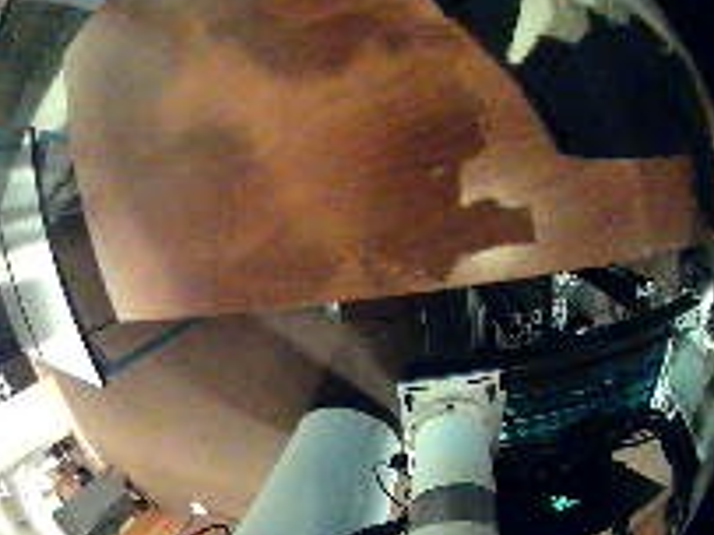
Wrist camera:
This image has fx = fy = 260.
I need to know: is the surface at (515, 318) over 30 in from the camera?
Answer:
No
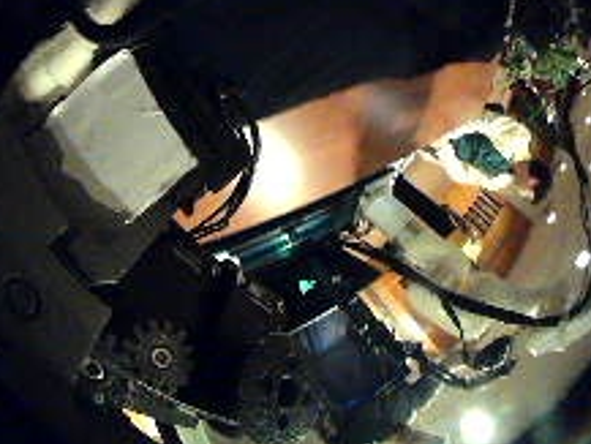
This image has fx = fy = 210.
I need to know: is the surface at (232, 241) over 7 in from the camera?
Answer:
Yes
